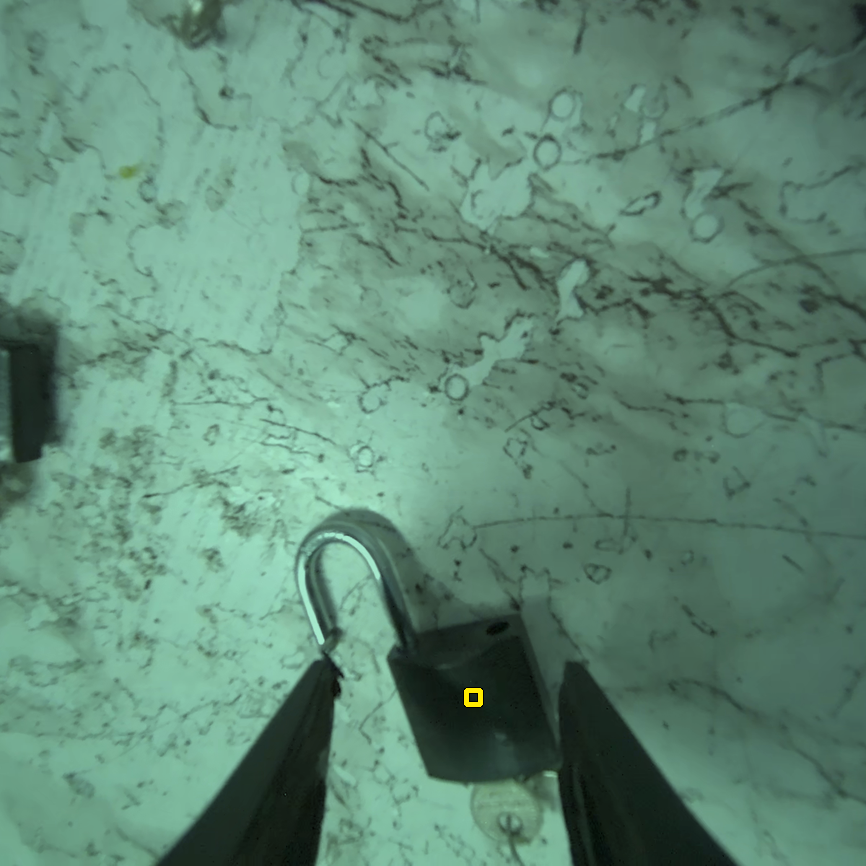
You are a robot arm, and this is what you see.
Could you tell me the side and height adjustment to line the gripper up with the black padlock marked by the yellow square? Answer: 5 mm right / 7 mm down
